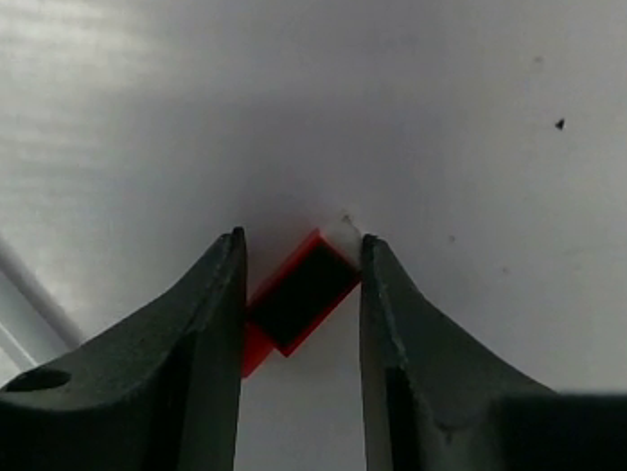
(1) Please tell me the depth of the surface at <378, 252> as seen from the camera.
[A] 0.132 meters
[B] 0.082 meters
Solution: A
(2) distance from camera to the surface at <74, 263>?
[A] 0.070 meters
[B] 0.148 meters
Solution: B
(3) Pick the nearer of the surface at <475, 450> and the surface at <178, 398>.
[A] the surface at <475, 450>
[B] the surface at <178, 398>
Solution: A
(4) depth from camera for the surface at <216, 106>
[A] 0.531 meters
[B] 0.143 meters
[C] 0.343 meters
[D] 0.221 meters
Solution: B
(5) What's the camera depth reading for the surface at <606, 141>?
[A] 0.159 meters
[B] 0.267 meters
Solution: A
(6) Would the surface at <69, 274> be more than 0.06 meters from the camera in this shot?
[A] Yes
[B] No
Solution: A
